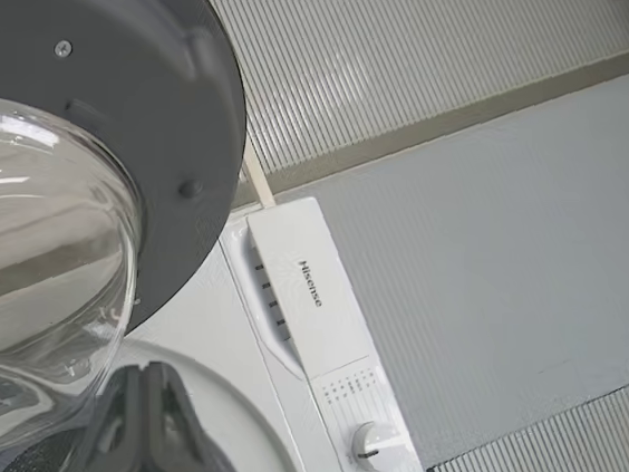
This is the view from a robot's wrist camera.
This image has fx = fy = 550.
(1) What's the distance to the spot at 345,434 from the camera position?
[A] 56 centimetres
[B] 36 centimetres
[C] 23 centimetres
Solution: A
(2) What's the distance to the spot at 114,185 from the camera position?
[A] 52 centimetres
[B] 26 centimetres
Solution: B
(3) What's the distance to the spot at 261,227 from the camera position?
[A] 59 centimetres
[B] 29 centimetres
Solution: A
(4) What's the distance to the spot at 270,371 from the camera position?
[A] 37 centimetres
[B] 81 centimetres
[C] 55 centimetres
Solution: C
